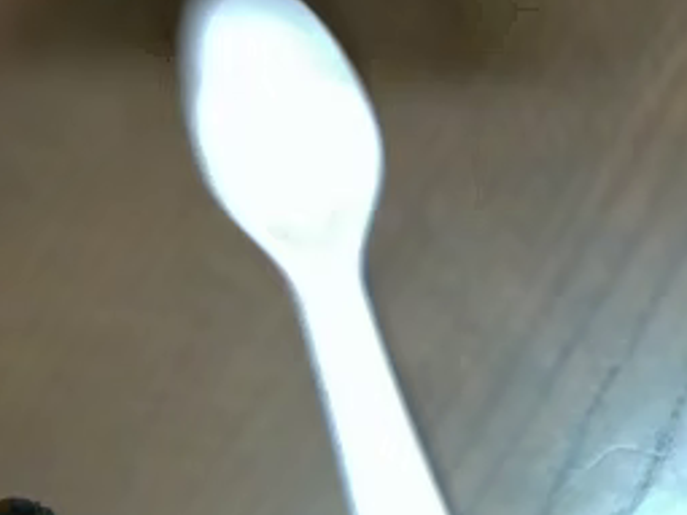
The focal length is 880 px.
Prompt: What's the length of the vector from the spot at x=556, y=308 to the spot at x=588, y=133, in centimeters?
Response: Roughly 3.6 cm.

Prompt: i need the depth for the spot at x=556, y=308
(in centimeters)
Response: Roughly 17.7 cm.

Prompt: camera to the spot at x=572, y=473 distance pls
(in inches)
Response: Roughly 7.2 in.

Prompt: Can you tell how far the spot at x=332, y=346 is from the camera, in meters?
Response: Roughly 0.183 m.

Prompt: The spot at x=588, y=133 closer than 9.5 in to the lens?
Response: Yes.

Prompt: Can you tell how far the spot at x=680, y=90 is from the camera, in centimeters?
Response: Roughly 16.5 cm.

